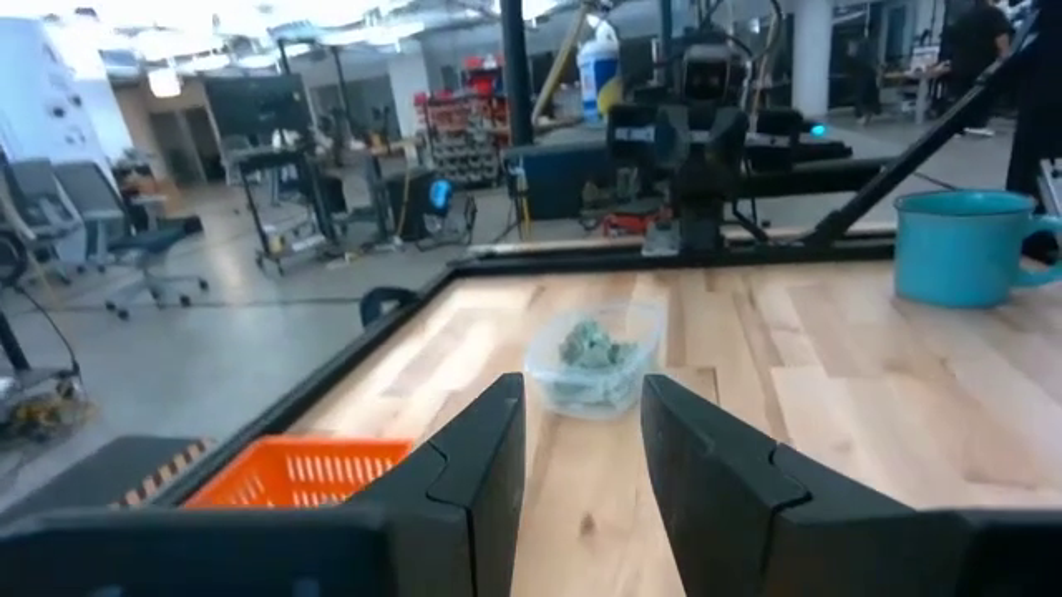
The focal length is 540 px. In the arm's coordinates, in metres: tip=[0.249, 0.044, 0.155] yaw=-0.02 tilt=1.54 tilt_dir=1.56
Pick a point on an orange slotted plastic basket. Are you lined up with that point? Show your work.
Orange slotted plastic basket: at (292, 471)
Spot straight below the gripper: below the picture
Error right in the picture ≈ -0.164 m
Error up in the picture ≈ 0.148 m
Picture right, in the arm's axes = (cos(yaw), sin(yaw)) = (cos(-0.02), sin(-0.02)) = (1.000, -0.020)
Picture up, in the arm's axes = (-sin(yaw), cos(yaw)) = (0.020, 1.000)
Move = error right × picture right + error up × picture up = -0.164 × (1.000, -0.020) + 0.148 × (0.020, 1.000) = (-0.161, 0.151) m
Target = tip + move = (0.249, 0.044) + (-0.161, 0.151) = (0.088, 0.195) m
Length of the move = √((-0.161)² + 0.151²) = 0.221 m
Lined up (within 0.02 m)? 0.221 ≥ 0.02, so no
